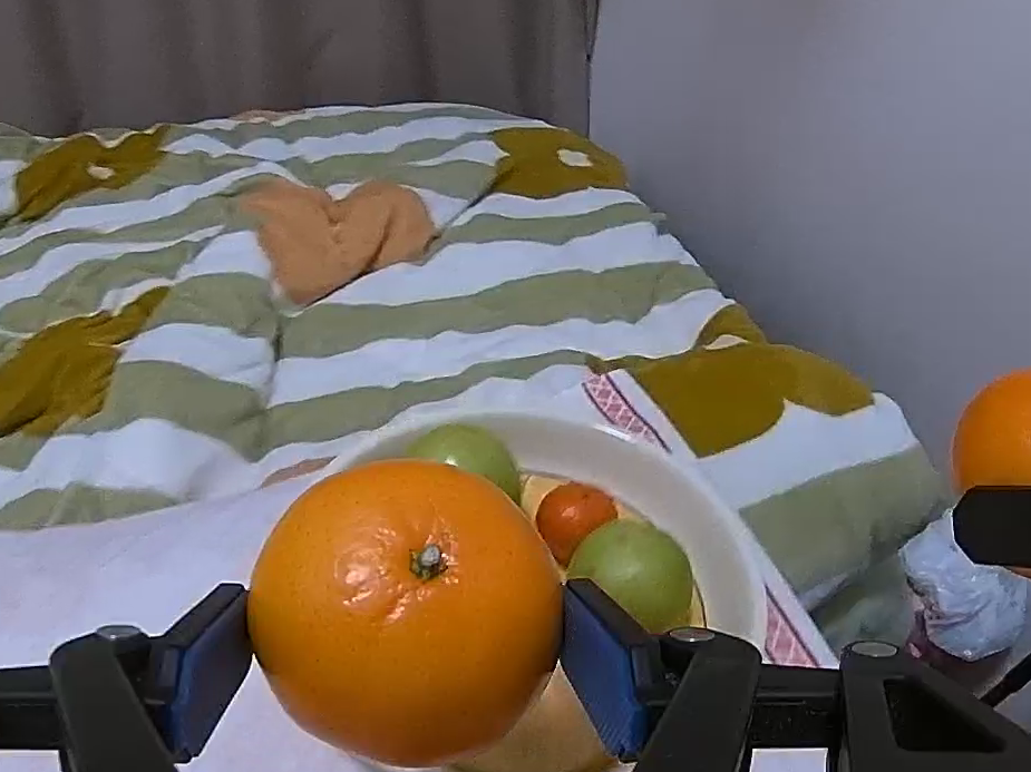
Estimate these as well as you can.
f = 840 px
If the picture were gradually cropped from its right side, which of the green apple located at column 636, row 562 or the large orange located at column 401, row 592 would survive longer?
A) the green apple B) the large orange
B
Suppose the green apple gets carried past the large orange located at column 401, row 592 to its far side. Would it go left or right across the image?
A) left B) right
A
Which direction should the large orange located at column 401, row 592 be pushed, away from the camera or toward the camera, so it ends up the same distance from the lens as the green apple?
A) away from the camera B) toward the camera
A
